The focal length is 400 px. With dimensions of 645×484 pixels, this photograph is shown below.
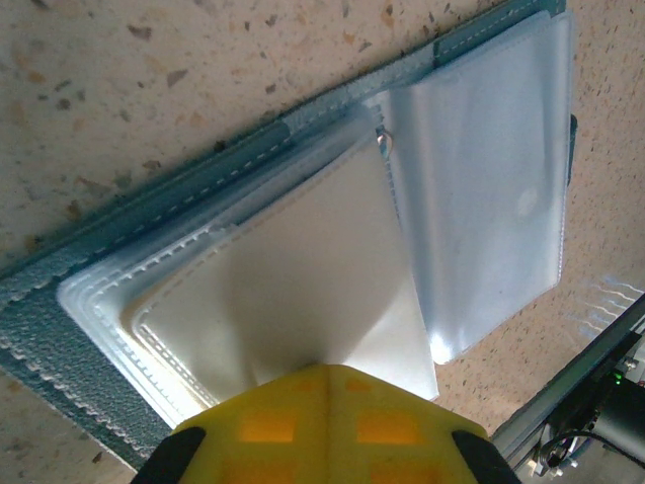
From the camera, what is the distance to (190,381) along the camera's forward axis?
0.074 meters

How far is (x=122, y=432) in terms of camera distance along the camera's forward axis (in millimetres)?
77

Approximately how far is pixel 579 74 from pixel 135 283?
6.52 inches

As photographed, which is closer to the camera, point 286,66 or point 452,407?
point 286,66

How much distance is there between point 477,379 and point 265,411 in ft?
0.493

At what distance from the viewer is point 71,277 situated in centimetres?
6.1

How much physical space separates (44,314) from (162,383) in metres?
0.024

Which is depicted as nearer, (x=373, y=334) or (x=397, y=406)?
(x=397, y=406)

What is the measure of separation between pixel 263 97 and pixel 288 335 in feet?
0.158

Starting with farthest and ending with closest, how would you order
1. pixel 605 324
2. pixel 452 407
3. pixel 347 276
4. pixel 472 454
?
pixel 605 324 > pixel 452 407 > pixel 347 276 > pixel 472 454

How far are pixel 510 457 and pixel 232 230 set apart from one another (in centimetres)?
31.6

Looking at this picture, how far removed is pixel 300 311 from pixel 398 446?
3.3 centimetres

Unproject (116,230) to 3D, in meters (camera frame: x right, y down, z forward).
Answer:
(-0.034, -0.002, 0.064)

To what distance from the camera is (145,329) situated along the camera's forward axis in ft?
0.218

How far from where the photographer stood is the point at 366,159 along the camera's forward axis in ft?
0.271

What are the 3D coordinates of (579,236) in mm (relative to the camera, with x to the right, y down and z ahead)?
(138, -3, 210)

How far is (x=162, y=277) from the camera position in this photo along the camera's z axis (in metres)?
0.067

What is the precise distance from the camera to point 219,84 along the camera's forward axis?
67mm

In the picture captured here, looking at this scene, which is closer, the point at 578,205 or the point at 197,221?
the point at 197,221

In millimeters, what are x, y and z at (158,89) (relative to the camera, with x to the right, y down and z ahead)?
(-26, -24, 62)

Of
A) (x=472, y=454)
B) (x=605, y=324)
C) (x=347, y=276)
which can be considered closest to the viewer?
(x=472, y=454)

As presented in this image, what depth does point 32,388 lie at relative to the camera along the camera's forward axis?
6.5cm

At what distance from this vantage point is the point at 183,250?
0.221 ft
